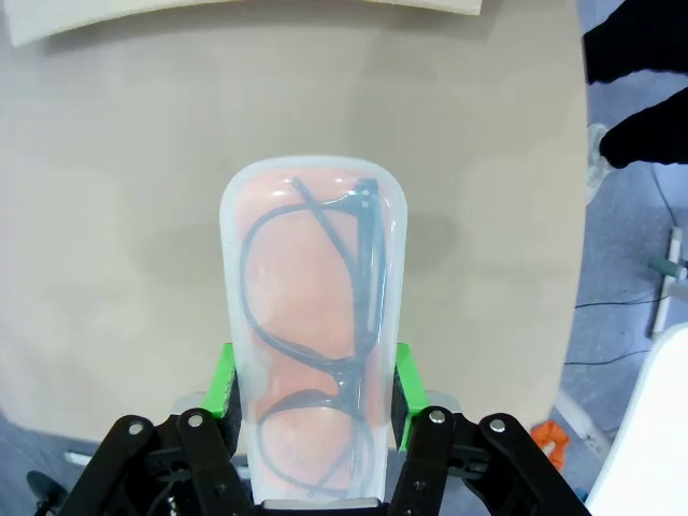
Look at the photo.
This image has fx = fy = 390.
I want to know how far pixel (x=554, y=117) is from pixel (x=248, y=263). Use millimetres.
approximately 253 millimetres
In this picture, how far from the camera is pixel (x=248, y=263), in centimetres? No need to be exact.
approximately 12 centimetres
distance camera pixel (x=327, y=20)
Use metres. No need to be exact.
approximately 0.22 metres
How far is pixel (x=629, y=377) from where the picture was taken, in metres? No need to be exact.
approximately 1.39 metres
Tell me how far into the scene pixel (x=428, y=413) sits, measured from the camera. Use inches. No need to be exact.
approximately 4 inches
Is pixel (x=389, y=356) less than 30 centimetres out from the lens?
yes
